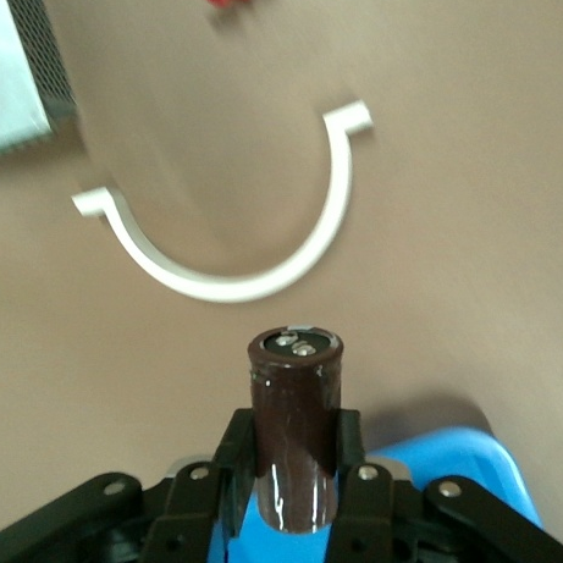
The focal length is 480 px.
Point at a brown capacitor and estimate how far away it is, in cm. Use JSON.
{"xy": [294, 360], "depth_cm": 13.9}
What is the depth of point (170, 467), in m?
0.360
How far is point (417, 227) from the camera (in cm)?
31.1
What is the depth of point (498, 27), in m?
0.283
